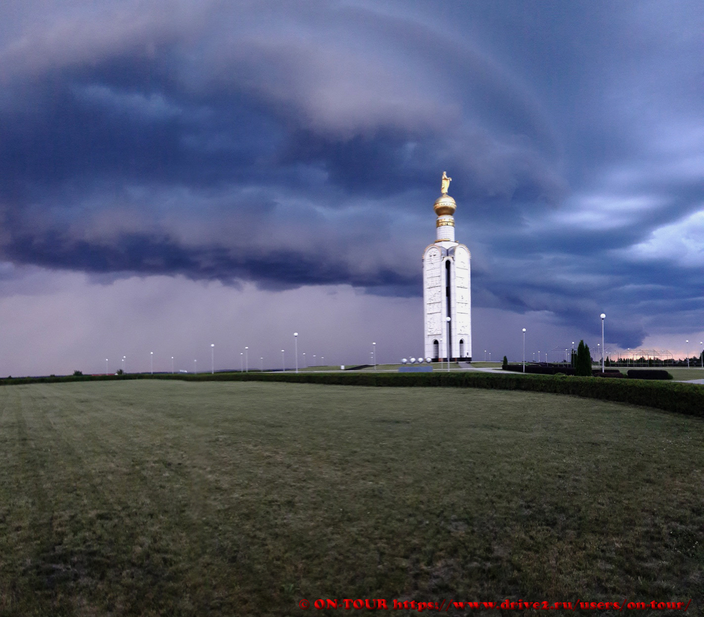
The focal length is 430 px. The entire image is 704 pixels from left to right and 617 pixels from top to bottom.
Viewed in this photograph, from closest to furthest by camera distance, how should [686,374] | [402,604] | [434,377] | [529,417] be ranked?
[402,604]
[529,417]
[434,377]
[686,374]

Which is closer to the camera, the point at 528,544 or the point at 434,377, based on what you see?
the point at 528,544

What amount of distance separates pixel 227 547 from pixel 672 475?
6811 mm

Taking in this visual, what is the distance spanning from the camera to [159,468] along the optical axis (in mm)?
7551

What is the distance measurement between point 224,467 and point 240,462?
14.9 inches

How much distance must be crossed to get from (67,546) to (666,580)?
6.33 m

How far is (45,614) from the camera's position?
12.4 feet

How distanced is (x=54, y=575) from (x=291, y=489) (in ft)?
9.57

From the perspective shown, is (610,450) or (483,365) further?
(483,365)

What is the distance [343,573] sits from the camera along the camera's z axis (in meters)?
4.33

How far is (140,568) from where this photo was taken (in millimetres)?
4430

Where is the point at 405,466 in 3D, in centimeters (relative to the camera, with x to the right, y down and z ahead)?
(90, 266, 728)

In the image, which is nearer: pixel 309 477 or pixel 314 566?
pixel 314 566

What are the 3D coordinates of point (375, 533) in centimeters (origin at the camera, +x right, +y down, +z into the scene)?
(27, 261, 503)

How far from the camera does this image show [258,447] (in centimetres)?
885

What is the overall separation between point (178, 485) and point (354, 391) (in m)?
15.5

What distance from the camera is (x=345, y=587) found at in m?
4.14

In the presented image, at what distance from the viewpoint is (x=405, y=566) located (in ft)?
14.6

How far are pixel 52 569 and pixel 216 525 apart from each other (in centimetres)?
164

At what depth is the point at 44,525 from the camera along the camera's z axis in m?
5.36

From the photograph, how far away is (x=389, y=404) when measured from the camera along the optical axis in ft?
50.9

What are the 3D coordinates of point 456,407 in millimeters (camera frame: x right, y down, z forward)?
(3467, 3286, 14445)

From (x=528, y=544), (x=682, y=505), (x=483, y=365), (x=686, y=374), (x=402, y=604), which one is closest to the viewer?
(x=402, y=604)
